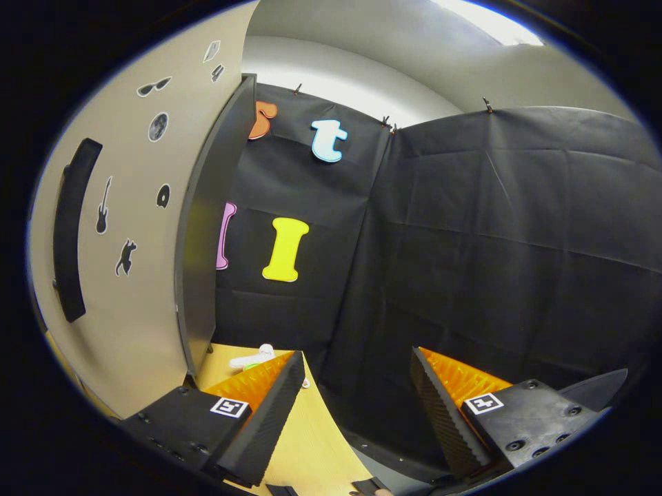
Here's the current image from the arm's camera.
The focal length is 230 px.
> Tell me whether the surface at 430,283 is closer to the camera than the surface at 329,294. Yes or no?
Yes.
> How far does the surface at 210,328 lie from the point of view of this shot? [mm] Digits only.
574
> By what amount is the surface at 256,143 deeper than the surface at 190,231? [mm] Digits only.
411
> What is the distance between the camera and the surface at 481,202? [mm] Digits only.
575
